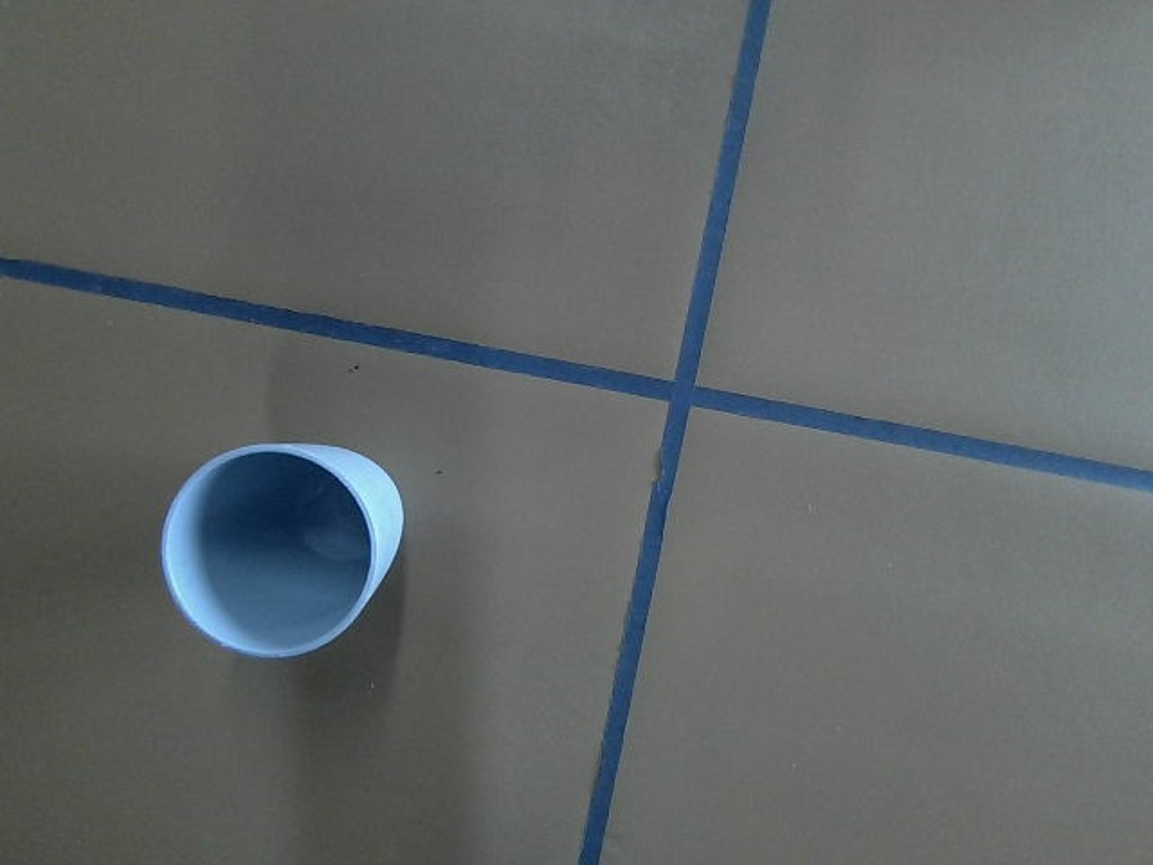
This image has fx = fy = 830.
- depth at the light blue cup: 0.381 metres.
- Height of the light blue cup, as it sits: 0.104 metres.
